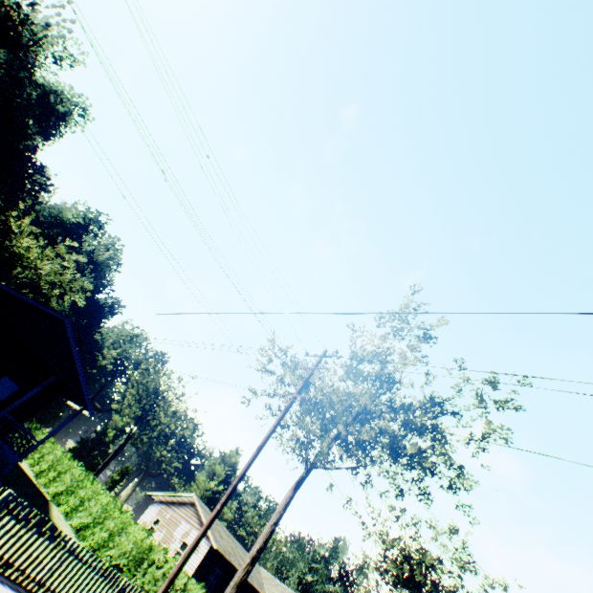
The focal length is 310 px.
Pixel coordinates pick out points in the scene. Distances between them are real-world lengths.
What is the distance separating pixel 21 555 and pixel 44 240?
239 ft

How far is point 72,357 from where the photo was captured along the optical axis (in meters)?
18.1

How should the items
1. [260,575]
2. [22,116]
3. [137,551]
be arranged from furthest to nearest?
[22,116] > [260,575] > [137,551]

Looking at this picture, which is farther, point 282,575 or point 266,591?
point 282,575

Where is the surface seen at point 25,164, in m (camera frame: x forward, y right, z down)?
(45.48, -40.02, -19.51)

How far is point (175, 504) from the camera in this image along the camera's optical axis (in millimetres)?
32030

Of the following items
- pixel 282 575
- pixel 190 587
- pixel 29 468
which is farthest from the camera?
pixel 282 575

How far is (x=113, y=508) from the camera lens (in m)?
19.4

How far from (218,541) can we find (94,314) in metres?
52.9

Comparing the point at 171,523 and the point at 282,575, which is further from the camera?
the point at 282,575

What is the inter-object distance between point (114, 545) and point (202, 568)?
42.9 feet

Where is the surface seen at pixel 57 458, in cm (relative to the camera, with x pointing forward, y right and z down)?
(2609, -2001, 1358)

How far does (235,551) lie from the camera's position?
31176mm

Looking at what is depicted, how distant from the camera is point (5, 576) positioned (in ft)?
25.6

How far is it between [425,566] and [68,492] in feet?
126

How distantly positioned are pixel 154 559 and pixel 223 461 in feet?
211

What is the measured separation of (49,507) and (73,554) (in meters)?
15.0

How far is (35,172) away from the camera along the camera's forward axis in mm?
48398

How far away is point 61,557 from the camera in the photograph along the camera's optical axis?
8873mm

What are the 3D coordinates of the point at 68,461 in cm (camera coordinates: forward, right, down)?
(2605, -1910, 1381)

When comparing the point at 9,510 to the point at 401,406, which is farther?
the point at 401,406

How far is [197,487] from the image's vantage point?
2770 inches

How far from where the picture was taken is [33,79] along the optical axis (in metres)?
49.6
